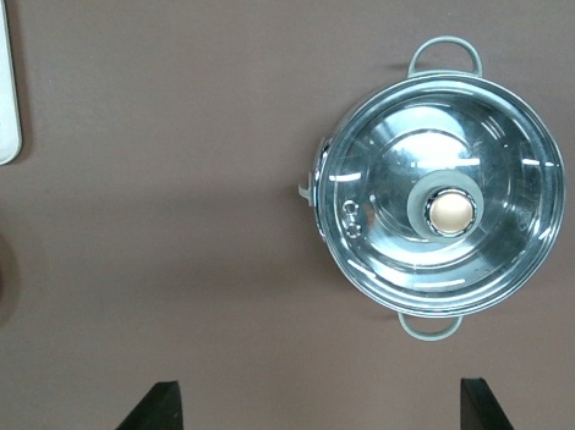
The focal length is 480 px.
(1) Would you mind estimating how wide the pot is (inches)?
Solution: 9.6
(2) In this picture, how far from the camera is the pot (inches)?
Solution: 16.3
